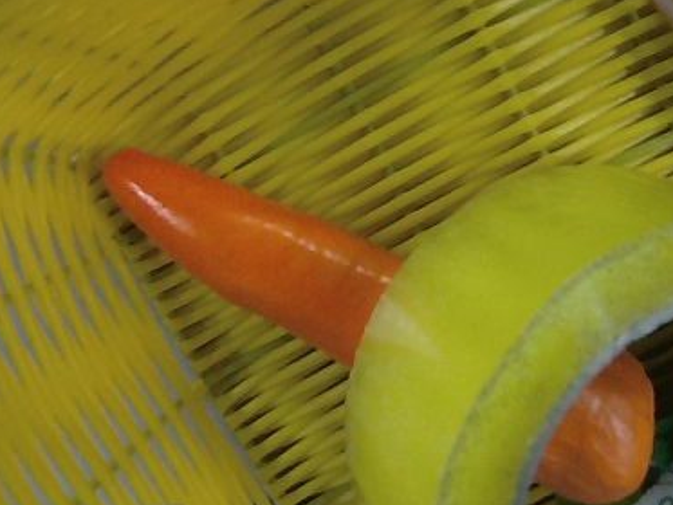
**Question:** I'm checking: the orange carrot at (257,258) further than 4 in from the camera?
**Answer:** yes

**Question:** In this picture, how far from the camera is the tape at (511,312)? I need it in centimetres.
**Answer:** 14.2 cm

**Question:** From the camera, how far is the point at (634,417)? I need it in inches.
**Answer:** 7.3 in

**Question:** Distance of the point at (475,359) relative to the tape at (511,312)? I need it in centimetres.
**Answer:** 1.0 cm

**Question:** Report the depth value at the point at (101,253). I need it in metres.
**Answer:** 0.212 m

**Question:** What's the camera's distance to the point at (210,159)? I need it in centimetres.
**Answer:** 21.1 cm

